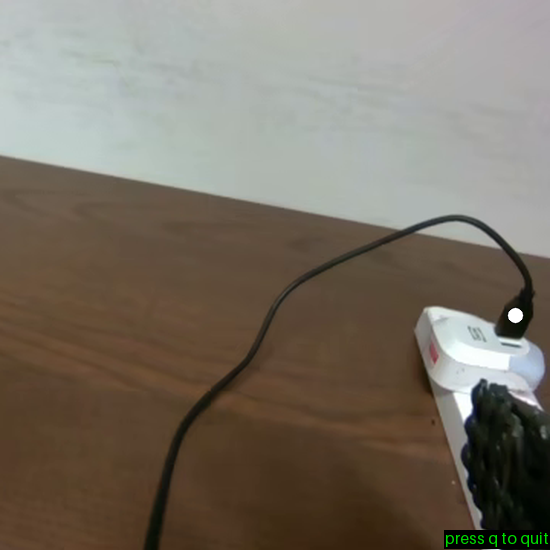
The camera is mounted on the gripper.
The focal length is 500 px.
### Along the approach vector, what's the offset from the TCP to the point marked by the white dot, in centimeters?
The point marked by the white dot: 21.5cm.

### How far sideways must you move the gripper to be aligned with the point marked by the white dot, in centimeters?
20.4cm right.

